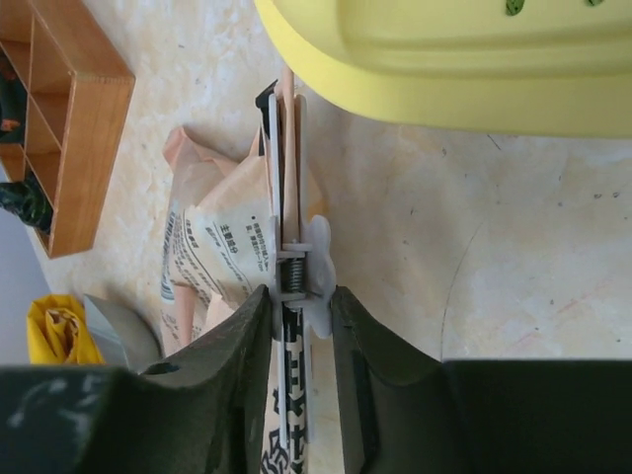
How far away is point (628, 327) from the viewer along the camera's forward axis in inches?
5.88

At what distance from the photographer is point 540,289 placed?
0.547 ft

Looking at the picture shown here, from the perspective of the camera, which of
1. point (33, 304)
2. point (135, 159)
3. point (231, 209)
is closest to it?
point (231, 209)

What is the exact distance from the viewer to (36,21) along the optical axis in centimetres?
33.5

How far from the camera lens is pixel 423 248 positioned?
0.20 metres

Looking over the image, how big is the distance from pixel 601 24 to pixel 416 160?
123 millimetres

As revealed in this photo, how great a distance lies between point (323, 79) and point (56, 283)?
686 millimetres

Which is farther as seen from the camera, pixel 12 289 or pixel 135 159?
pixel 12 289

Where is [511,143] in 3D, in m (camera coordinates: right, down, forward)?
(0.082, -0.041, 0.161)

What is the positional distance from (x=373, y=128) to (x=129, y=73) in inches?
9.98

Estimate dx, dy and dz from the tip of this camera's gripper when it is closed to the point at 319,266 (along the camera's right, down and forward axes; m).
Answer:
(0.005, -0.010, 0.010)

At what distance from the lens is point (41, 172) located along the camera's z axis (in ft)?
1.40

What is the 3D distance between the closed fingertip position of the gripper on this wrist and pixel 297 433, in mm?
60

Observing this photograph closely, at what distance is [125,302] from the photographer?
464 mm

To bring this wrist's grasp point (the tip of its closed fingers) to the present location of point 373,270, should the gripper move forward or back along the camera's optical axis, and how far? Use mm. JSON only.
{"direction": "forward", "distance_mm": 72}

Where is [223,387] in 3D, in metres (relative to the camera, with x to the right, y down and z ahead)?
(-0.015, 0.024, 0.062)

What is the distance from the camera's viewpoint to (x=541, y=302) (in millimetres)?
168

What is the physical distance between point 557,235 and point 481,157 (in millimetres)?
45

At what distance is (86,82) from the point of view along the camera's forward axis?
1.026ft

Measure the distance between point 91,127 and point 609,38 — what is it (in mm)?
388

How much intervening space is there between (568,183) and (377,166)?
0.286 feet

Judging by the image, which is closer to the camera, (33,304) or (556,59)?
(556,59)

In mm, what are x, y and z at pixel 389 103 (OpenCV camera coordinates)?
(20, -37, 104)

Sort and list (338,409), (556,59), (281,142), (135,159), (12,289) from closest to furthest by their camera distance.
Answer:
(556,59) → (281,142) → (338,409) → (135,159) → (12,289)

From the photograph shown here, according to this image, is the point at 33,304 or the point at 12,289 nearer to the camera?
the point at 33,304

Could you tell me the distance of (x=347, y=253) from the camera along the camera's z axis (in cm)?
23.0

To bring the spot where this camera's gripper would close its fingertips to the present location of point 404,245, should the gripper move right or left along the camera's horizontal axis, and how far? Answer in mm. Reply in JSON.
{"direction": "right", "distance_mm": 50}
